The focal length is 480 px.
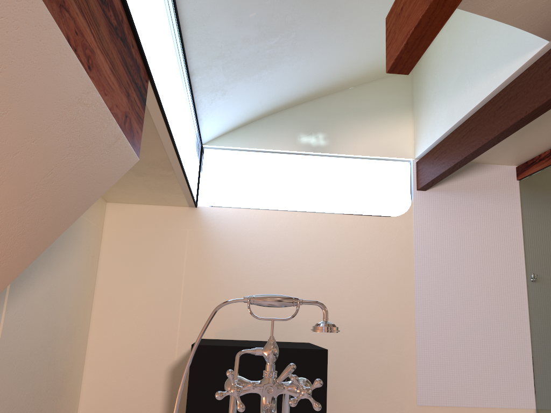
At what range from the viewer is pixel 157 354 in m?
4.06

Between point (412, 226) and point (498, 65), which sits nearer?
point (498, 65)

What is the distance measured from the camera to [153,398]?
400cm

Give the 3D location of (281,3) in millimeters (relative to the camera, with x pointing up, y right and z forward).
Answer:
(1388, 35, 2977)

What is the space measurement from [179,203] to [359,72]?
209 cm

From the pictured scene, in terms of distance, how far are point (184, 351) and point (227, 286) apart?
66 cm

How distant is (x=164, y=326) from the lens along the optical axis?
410 centimetres

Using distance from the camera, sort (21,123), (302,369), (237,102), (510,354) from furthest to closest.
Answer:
(510,354), (237,102), (302,369), (21,123)

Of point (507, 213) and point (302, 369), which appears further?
point (507, 213)

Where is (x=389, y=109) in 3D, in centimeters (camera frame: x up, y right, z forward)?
(116, 114, 476)

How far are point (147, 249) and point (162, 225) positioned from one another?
0.84ft

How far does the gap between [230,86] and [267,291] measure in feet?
5.82

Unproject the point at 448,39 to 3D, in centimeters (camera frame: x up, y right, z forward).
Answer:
(159, 148, 407)

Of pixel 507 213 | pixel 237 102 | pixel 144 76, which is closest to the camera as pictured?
pixel 144 76

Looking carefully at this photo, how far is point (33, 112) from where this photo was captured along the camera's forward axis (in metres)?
1.16

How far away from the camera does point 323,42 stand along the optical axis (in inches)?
145

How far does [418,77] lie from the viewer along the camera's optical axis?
15.4 feet

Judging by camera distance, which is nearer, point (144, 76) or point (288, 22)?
point (144, 76)

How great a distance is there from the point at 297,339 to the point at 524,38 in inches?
111

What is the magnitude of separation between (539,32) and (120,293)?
355cm

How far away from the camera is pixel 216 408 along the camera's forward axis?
9.75 feet

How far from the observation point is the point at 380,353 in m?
4.21

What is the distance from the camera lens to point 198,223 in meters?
4.31
